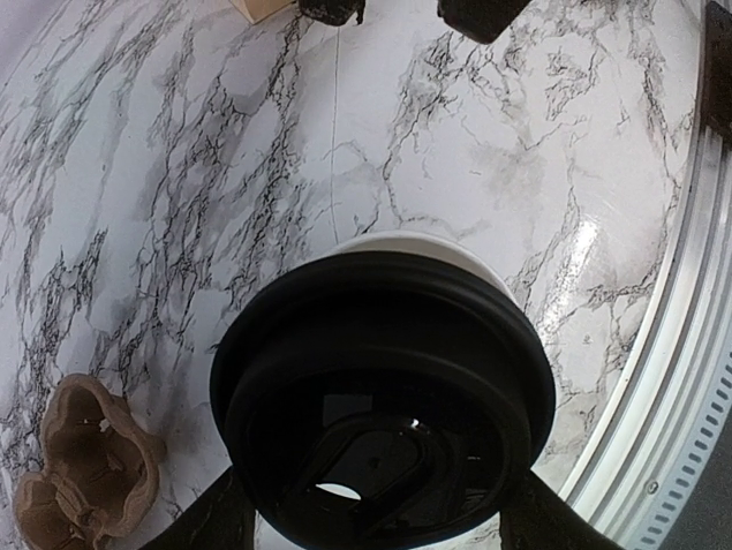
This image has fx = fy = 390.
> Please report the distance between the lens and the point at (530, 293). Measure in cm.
23 centimeters
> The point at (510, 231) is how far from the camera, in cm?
23 centimeters
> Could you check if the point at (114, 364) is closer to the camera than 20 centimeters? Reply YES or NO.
NO
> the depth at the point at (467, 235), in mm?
235 millimeters
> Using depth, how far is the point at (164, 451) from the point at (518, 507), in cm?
25 centimeters
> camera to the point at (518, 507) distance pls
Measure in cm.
7 centimeters
